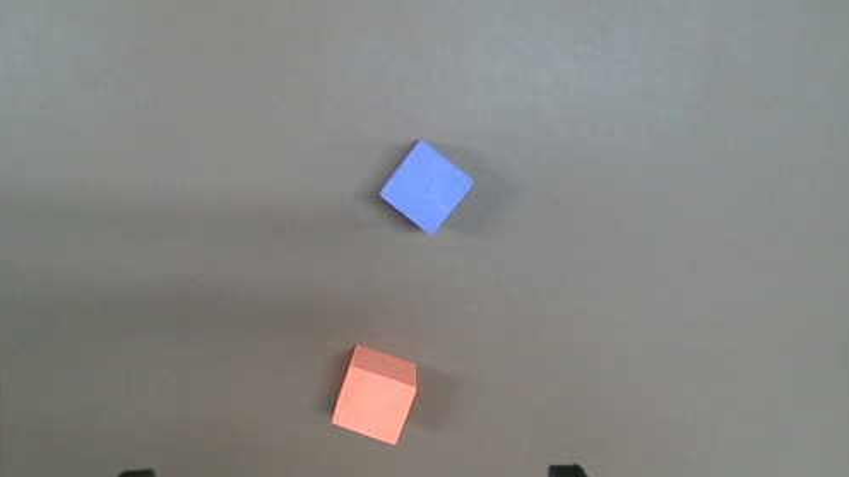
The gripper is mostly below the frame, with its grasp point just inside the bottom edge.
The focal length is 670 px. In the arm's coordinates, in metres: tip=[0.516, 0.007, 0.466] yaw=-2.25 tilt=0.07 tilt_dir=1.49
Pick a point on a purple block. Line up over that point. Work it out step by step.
Purple block: at (427, 185)
Spot straight below the gripper: (411, 221)
Gap right in the picture ≈ 0.014 m
Gap up in the picture ≈ 0.038 m
Picture right, in the arm's axes = (cos(yaw), sin(yaw)) = (cos(-2.25), sin(-2.25)) = (-0.628, -0.778)
Picture up, in the arm's axes = (-sin(yaw), cos(yaw)) = (0.778, -0.628)
Move = gap right × picture right + gap up × picture up = 0.014 × (-0.628, -0.778) + 0.038 × (0.778, -0.628) = (0.021, -0.035) m
Target = tip + move = (0.516, 0.007) + (0.021, -0.035) = (0.537, -0.028) m
Distance to move = √(0.021² + (-0.035)²) = 0.041 m
Already lined up (within 0.02 m)? 0.041 ≥ 0.02, so no
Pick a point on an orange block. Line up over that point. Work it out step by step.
Orange block: at (382, 382)
Spot straight below the gripper: (411, 221)
Gap right in the picture ≈ -0.026 m
Gap up in the picture ≈ -0.139 m
Picture right, in the arm's axes = (cos(yaw), sin(yaw)) = (cos(-2.25), sin(-2.25)) = (-0.628, -0.778)
Picture up, in the arm's axes = (-sin(yaw), cos(yaw)) = (0.778, -0.628)
Move = gap right × picture right + gap up × picture up = -0.026 × (-0.628, -0.778) + (-0.139) × (0.778, -0.628) = (-0.092, 0.108) m
Target = tip + move = (0.516, 0.007) + (-0.092, 0.108) = (0.424, 0.115) m
Distance to move = √((-0.092)² + 0.108²) = 0.142 m
Already lined up (within 0.02 m)? 0.142 ≥ 0.02, so no
